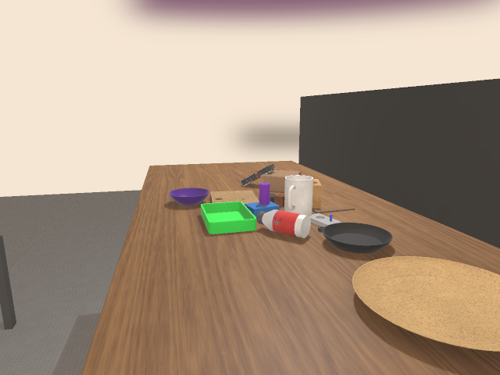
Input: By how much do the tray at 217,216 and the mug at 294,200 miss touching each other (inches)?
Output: 3.9 inches
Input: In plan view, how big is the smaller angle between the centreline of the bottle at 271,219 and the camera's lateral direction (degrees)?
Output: 35 degrees
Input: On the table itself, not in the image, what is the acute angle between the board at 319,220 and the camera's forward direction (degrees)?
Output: 30 degrees
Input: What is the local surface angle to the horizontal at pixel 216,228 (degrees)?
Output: 90 degrees
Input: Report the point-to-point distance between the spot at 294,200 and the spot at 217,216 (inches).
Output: 8.2 inches
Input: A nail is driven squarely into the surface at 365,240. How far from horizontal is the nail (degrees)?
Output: 90 degrees
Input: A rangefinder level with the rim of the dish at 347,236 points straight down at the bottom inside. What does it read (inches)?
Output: 0.8 inches
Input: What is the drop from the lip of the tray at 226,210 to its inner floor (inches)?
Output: 1.0 inches
